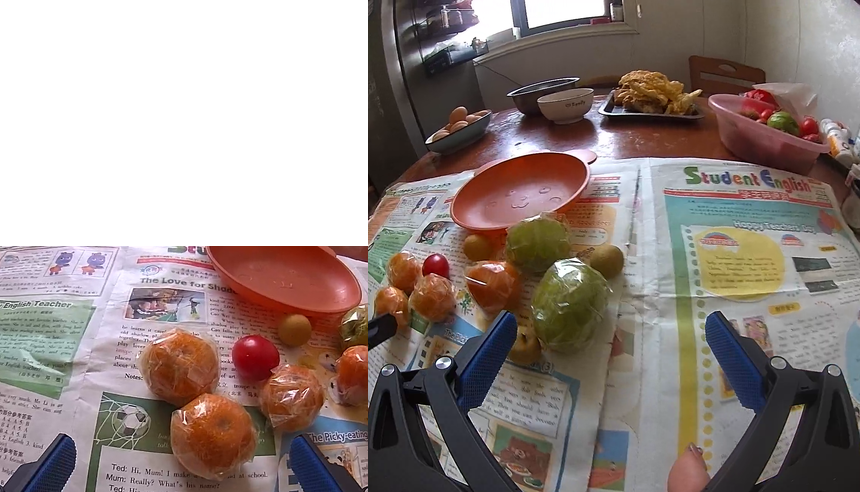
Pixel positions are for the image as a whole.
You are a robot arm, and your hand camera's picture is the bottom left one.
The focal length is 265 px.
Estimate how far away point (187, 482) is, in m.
0.129
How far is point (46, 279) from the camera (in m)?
0.215
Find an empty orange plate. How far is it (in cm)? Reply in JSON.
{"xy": [284, 269], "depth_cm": 24.7}
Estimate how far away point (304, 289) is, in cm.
23.0
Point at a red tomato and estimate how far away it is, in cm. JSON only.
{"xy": [255, 357], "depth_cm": 15.2}
